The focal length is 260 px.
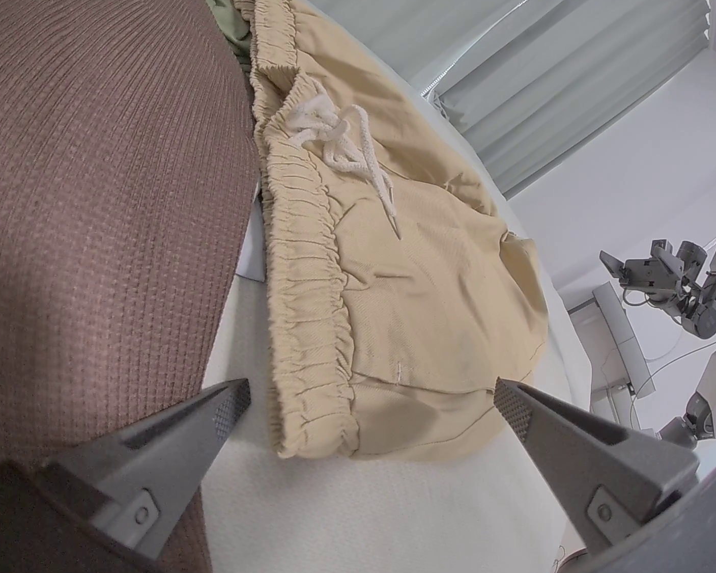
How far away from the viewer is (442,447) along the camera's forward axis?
10.7cm

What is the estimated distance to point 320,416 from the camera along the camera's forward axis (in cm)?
7.8

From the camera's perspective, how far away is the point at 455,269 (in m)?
0.221

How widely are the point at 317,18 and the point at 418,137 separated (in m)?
0.123

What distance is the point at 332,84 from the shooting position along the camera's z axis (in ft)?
0.495

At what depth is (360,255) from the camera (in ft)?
0.391

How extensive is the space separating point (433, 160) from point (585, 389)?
0.793 meters

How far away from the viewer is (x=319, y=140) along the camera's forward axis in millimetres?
138

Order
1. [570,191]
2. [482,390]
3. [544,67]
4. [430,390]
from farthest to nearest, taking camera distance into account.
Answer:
1. [570,191]
2. [544,67]
3. [482,390]
4. [430,390]

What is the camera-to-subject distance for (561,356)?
43.8 centimetres

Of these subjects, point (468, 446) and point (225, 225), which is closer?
point (225, 225)

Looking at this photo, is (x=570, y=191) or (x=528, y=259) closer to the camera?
(x=528, y=259)

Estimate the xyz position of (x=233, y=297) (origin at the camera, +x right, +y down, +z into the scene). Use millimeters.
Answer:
(-45, 5, 91)

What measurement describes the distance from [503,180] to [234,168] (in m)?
2.258

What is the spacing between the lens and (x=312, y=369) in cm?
8.2

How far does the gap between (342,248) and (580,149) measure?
8.292 feet

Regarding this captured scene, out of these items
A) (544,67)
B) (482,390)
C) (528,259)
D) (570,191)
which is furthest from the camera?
(570,191)

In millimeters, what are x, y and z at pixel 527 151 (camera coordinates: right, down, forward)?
(1252, -961, 1553)

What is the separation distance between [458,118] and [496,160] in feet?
1.779

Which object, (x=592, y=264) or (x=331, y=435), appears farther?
(x=592, y=264)

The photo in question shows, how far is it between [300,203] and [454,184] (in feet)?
0.721

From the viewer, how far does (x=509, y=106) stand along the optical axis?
3.982 feet

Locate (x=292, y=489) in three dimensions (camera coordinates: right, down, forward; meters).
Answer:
(-0.021, 0.066, 0.073)
